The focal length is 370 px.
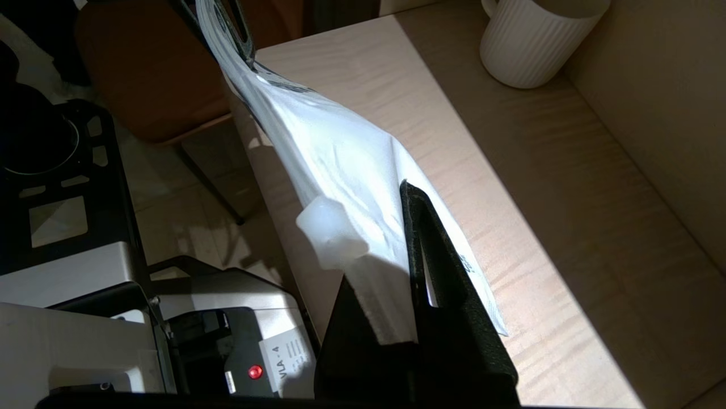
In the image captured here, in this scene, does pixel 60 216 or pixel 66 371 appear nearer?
pixel 66 371

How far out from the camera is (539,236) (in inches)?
13.28

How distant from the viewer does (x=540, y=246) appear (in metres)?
0.33

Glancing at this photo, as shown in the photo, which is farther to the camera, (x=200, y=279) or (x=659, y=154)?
(x=200, y=279)

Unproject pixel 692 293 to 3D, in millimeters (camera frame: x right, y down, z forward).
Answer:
(296, 82, 328)

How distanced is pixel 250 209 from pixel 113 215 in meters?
0.67

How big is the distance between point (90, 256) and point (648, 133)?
61.3 centimetres

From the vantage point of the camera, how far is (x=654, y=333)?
31.1cm

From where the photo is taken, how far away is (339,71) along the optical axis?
0.39m

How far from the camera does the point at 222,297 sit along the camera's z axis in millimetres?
781

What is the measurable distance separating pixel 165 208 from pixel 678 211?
1.19m

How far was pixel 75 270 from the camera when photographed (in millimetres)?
412

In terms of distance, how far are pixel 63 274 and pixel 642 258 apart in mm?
604

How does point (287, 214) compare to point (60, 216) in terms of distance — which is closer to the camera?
point (287, 214)

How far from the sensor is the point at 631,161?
0.38 meters

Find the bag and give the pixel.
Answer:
(335, 159)

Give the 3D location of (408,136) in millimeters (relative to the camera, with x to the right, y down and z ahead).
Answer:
(43, -67, 366)

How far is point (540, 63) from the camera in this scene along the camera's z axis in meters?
0.36
